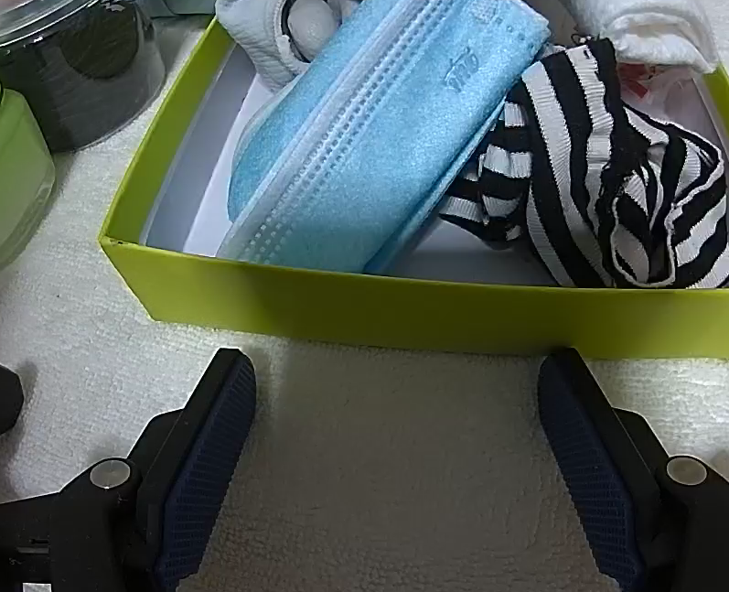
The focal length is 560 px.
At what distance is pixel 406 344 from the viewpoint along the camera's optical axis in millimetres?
126

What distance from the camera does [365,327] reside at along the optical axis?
12.1cm

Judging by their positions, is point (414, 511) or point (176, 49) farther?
point (176, 49)

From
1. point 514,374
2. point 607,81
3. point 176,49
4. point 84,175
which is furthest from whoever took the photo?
point 176,49

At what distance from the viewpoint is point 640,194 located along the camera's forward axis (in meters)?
0.099

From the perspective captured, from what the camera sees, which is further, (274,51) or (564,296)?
(274,51)

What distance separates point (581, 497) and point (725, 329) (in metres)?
0.051

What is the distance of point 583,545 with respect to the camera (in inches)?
4.03

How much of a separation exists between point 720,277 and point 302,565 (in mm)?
110

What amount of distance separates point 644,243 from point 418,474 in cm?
6.5

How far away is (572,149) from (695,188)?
0.038 m

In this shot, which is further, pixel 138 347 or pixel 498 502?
pixel 138 347

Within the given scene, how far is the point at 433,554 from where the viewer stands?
0.105 meters

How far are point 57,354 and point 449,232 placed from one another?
10.5cm

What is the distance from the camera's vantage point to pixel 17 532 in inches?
2.72

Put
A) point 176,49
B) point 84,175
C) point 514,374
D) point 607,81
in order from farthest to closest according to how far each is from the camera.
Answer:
point 176,49 → point 84,175 → point 514,374 → point 607,81

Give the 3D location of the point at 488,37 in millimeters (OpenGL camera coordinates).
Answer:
(25, 51, -102)

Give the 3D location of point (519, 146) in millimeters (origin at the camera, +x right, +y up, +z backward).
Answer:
(31, 29, -105)

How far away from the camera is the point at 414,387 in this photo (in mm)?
124

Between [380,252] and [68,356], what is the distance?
86 millimetres

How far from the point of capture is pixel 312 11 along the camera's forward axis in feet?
0.421

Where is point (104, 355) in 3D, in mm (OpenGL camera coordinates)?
(-66, -17, -132)

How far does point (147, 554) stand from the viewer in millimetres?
69
